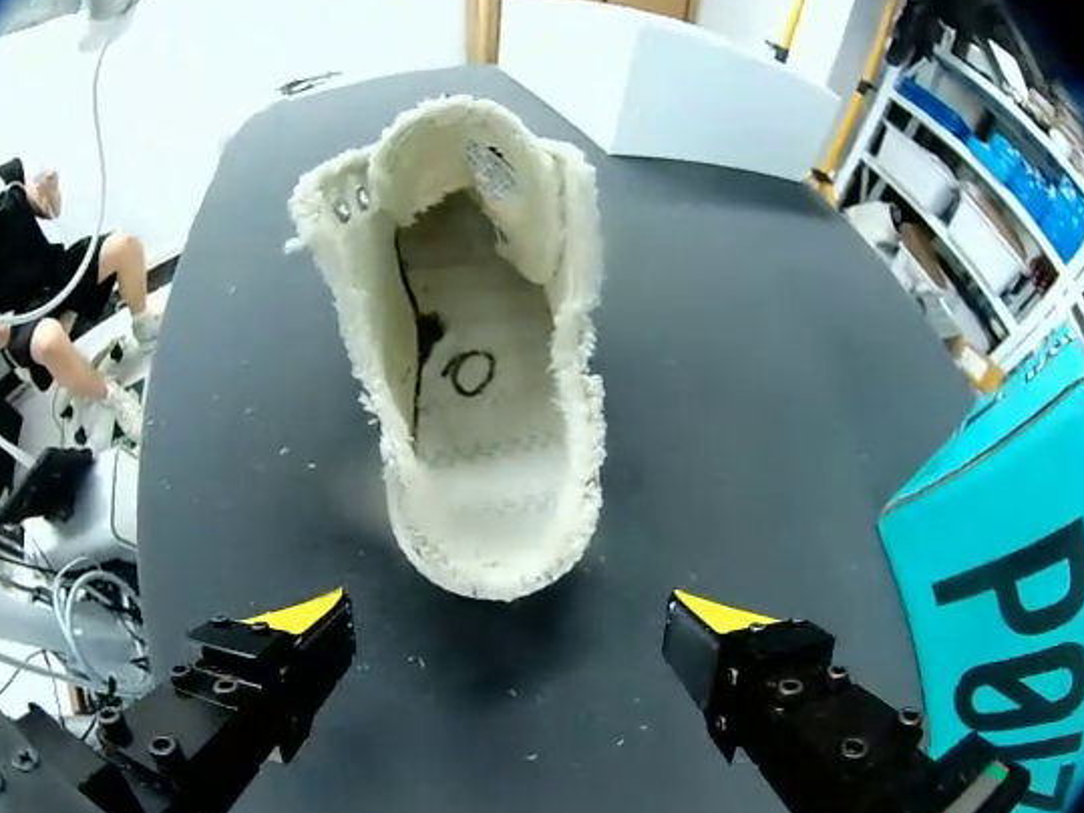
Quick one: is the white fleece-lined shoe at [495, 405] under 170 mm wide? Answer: yes
